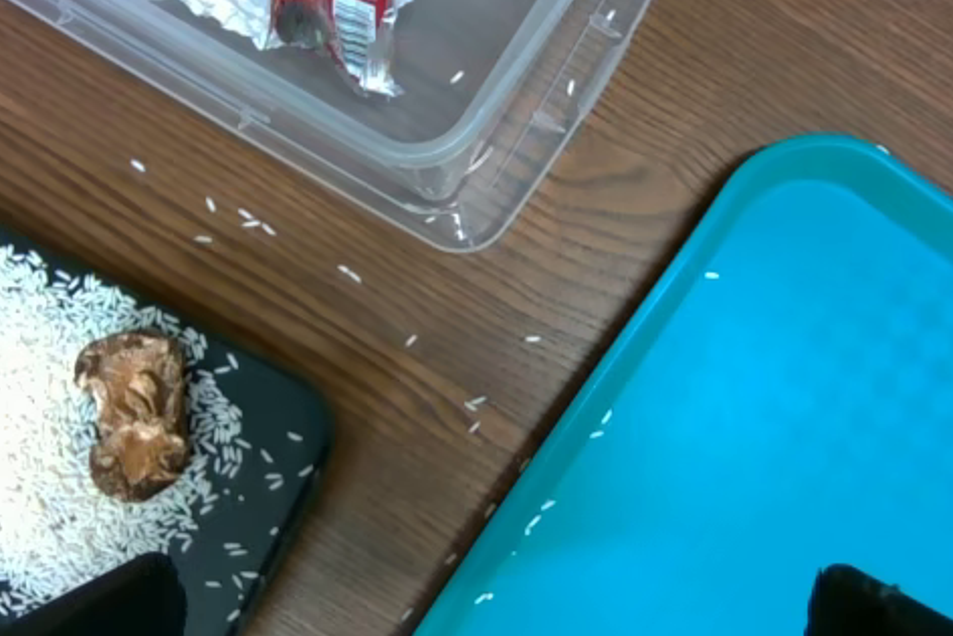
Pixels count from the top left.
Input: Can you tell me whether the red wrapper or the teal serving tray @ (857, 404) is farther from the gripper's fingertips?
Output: teal serving tray
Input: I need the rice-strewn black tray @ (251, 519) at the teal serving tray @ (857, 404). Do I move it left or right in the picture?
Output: right
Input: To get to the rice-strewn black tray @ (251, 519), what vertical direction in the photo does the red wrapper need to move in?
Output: down
